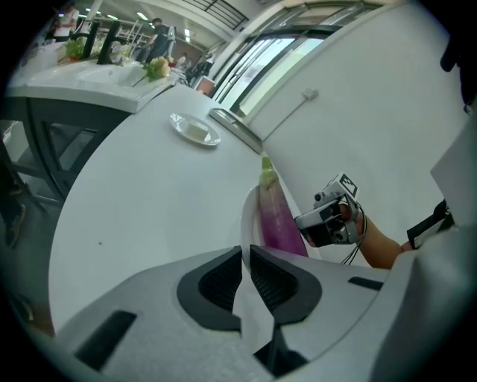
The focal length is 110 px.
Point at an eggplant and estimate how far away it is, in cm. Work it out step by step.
Location: (282, 233)
Edges: (260, 216), (287, 206)
Size in pixels = sqrt((287 - 260)^2 + (216 - 206)^2) = 29 px
Actual size: about 3.7 cm
Depth = focal length * actual size / size in pixels = 110 * 3.7 / 29 = 14.0 cm
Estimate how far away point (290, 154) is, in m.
0.679
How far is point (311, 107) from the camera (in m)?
0.578
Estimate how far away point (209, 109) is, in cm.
50.6
